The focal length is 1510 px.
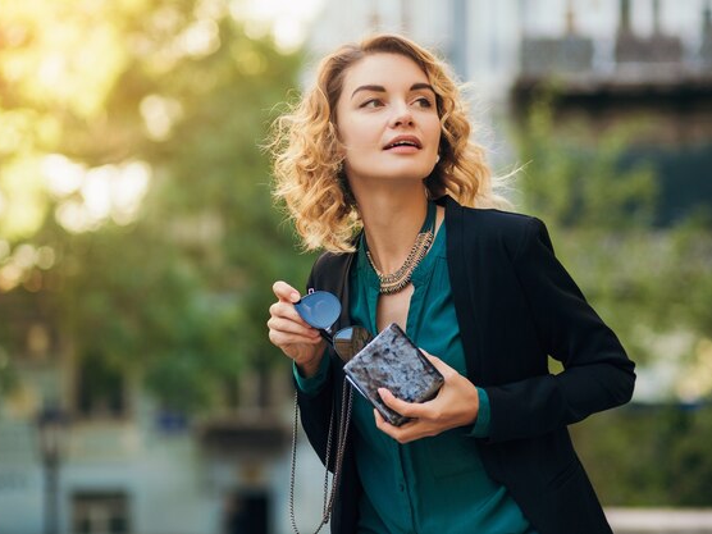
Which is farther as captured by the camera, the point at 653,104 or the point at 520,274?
the point at 653,104

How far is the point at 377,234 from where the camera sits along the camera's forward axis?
130 inches

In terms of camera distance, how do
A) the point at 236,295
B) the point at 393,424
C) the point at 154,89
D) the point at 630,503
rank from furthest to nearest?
1. the point at 236,295
2. the point at 154,89
3. the point at 630,503
4. the point at 393,424

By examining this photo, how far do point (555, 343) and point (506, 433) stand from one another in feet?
0.83

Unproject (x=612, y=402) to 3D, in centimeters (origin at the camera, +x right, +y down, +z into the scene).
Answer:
(51, 27, 303)

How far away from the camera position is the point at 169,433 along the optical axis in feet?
115

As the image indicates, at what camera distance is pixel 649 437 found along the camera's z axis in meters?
17.7

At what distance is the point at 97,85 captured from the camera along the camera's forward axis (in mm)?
20455

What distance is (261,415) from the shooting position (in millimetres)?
36076

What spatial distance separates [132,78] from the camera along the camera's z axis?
74.4 ft

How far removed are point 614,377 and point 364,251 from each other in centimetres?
65

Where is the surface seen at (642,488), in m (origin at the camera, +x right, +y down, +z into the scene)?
(3.23, 2.50, 17.04)

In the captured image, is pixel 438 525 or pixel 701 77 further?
pixel 701 77

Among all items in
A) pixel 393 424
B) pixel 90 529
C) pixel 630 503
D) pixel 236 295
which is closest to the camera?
pixel 393 424

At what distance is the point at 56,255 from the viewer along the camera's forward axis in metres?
21.5

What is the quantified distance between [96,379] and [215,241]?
7.42 meters

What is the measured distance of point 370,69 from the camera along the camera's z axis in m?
3.25

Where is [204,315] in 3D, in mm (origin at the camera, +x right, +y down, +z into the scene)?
(-2397, 769, 23793)

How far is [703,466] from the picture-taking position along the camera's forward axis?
56.9 feet

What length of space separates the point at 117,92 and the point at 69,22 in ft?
11.6

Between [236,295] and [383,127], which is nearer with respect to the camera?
[383,127]

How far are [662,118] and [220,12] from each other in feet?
26.5

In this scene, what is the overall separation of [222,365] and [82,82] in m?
6.36
